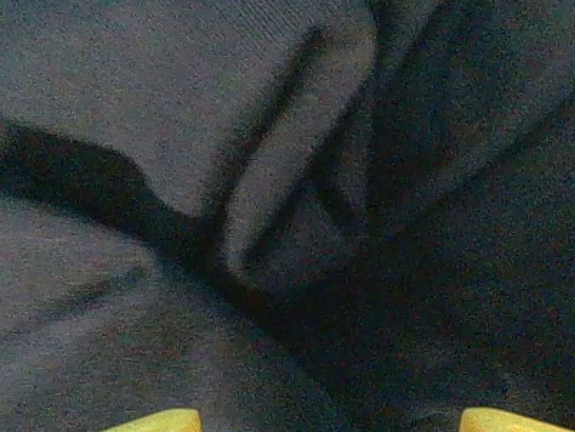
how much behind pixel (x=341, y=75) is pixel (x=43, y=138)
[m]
0.025 m.

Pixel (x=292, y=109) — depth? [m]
0.106 m.

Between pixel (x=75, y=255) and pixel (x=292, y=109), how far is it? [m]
0.051 m.

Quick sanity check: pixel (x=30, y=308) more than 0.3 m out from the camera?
Nope.

